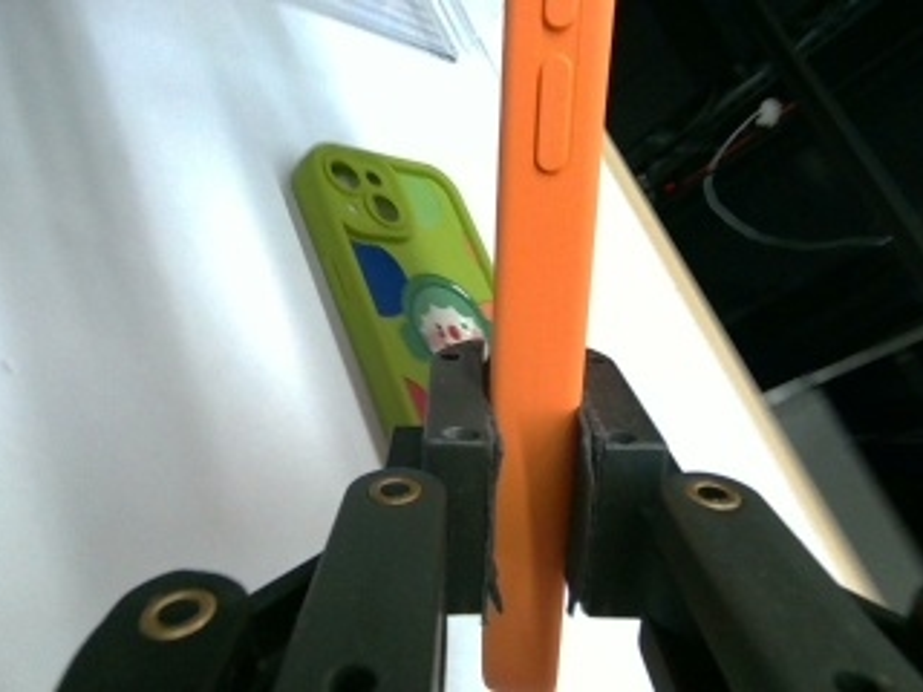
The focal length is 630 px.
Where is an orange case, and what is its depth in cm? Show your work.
Location: (537, 289)
Edges: (492, 341), (584, 348)
Span in pixels = sqrt((584 - 492)^2 + (348 - 341)^2) = 92 px
True span: about 1.0 cm
Depth = focal length * true span / span in pixels = 630 * 1.0 / 92 = 6.8 cm
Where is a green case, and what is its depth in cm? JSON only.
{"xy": [402, 272], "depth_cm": 21.8}
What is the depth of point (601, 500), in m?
0.068
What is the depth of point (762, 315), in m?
1.524
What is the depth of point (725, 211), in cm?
147.8
